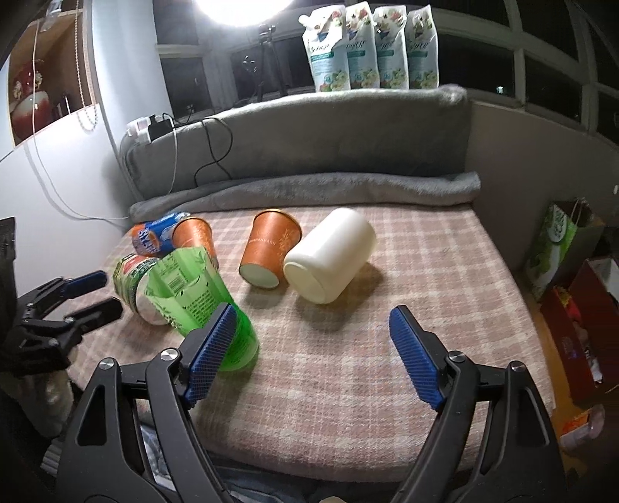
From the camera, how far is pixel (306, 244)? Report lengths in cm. 24.6 cm
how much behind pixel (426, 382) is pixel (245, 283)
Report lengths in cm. 24.1 cm
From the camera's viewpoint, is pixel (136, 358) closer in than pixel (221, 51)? yes
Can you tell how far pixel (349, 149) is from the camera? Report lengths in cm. 41.1 cm
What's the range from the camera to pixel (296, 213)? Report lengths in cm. 43.2 cm
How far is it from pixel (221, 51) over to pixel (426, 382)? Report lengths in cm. 139.0 cm
